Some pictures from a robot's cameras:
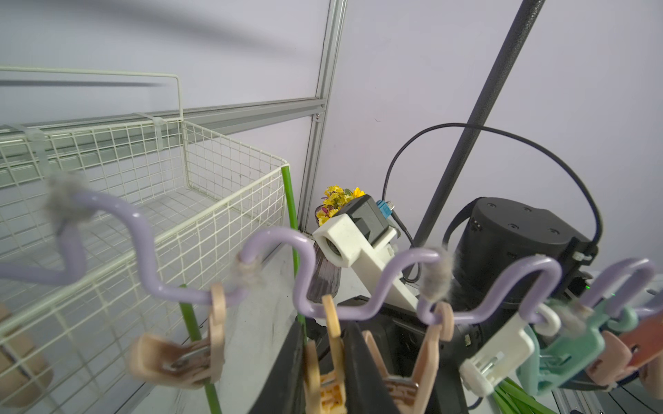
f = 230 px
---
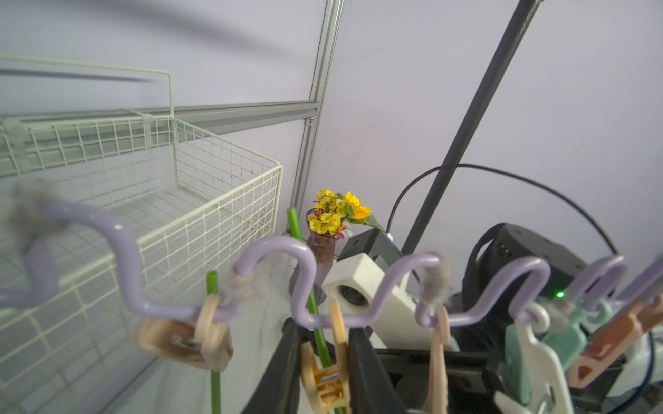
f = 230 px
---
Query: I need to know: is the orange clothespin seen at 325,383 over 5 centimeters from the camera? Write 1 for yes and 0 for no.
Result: 1
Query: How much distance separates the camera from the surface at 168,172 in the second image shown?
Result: 31.0 centimeters
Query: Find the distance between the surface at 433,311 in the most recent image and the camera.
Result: 9.8 centimeters
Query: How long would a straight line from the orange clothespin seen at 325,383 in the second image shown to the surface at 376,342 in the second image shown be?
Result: 27.4 centimeters
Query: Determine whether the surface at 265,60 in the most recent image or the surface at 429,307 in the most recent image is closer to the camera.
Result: The surface at 429,307 in the most recent image
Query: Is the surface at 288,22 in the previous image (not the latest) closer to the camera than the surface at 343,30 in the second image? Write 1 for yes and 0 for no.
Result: 1
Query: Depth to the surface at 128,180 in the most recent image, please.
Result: 26.5 centimeters
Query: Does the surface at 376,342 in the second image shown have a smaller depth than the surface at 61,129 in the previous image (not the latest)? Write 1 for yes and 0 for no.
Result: 0
